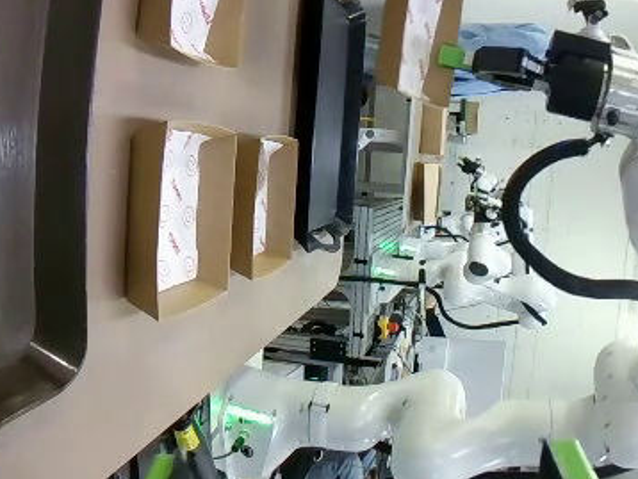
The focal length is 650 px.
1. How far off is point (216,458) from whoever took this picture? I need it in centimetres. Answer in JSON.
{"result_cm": 97.1}
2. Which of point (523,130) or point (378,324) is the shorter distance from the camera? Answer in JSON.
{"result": "point (378,324)"}
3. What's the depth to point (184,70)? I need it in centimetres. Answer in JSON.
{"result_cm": 51.9}
